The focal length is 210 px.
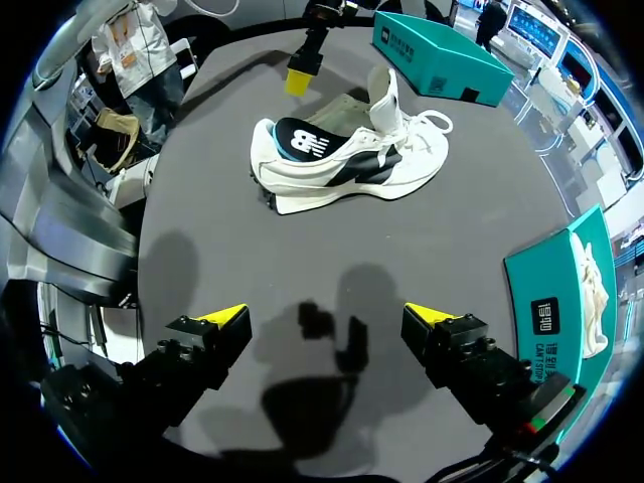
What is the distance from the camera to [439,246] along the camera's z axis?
10.67 inches

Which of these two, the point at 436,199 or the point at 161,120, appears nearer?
the point at 436,199

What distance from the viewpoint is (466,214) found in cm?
28.6

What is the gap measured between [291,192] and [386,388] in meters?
0.277

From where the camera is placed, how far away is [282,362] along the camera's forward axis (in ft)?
0.733

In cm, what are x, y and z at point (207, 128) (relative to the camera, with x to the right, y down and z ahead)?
(-25.4, -22.1, 36.7)

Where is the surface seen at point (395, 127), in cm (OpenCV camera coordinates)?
(7.7, -11.5, 20.7)

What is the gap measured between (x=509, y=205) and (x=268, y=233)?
0.429m

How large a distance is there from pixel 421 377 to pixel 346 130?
336 millimetres

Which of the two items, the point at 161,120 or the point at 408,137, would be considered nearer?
the point at 408,137

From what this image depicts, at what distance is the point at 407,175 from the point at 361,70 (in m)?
0.376

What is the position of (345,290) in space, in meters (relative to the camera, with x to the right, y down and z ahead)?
(0.024, 0.072, 0.255)

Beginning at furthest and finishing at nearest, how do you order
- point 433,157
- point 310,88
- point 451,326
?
point 310,88, point 433,157, point 451,326

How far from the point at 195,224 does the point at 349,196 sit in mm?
241

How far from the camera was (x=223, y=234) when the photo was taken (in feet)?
0.929

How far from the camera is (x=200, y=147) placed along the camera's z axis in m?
0.347

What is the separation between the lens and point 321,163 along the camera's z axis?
0.712ft

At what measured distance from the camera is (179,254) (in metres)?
0.274

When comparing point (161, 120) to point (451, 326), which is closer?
point (451, 326)

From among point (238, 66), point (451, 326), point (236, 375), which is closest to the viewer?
point (451, 326)

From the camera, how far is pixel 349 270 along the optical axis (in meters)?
0.264

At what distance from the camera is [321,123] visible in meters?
0.241

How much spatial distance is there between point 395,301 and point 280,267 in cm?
15.3
